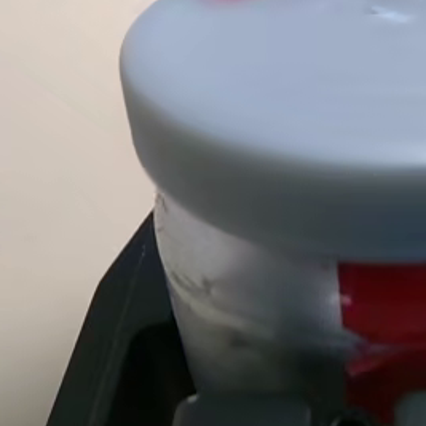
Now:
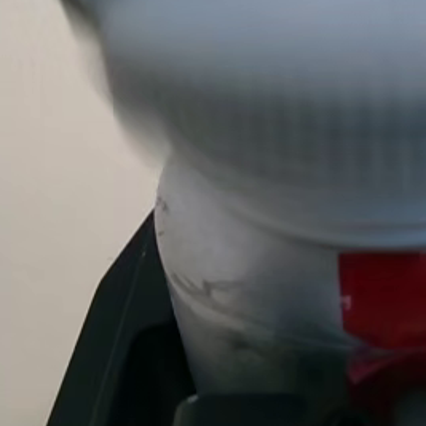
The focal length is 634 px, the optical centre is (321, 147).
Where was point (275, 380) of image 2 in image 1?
on the gripper
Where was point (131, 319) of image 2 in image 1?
on the gripper
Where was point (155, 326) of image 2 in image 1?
on the gripper
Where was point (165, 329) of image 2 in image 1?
on the gripper
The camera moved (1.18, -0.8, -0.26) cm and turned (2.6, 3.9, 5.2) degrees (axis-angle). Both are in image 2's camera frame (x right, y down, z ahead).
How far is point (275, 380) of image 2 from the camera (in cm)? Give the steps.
Same point in image 1: it moves with the camera, so can't triangulate
Depth by eye ≈ 7.1 cm
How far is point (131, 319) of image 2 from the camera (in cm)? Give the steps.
Same point in image 1: it moves with the camera, so can't triangulate
Depth by eye ≈ 8.1 cm
